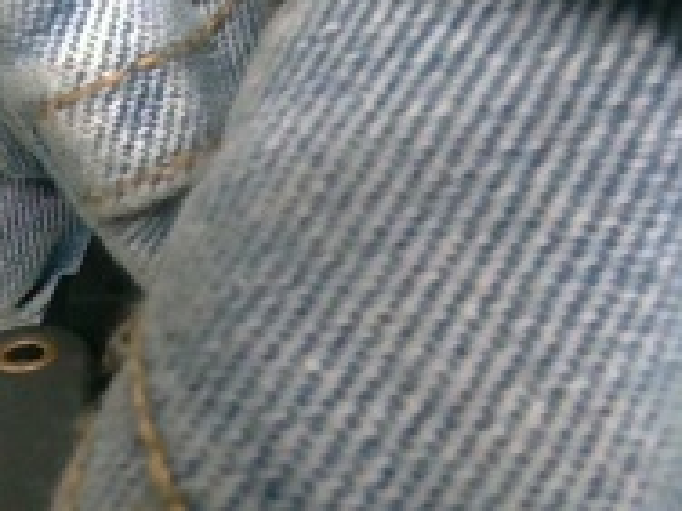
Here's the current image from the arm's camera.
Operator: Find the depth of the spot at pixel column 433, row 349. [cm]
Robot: approximately 4.7 cm
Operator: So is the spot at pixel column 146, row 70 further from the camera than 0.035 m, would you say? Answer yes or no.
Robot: yes
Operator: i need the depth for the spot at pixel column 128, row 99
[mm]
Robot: approximately 73 mm
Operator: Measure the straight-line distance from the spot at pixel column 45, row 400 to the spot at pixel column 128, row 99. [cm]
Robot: approximately 3.0 cm
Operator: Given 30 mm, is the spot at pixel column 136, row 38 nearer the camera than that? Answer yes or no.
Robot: no
